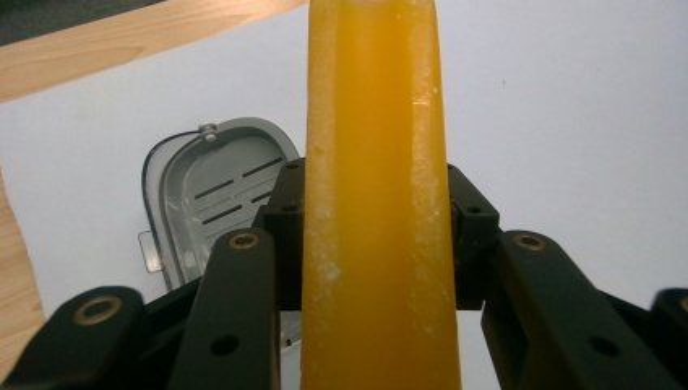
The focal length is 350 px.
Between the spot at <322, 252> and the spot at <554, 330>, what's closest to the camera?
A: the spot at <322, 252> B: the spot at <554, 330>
B

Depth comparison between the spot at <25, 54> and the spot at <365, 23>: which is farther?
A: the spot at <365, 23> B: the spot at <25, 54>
B

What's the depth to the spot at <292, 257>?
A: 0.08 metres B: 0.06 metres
A

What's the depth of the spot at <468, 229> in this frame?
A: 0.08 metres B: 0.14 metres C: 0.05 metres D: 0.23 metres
A

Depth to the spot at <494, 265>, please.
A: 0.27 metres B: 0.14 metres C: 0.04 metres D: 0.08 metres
D

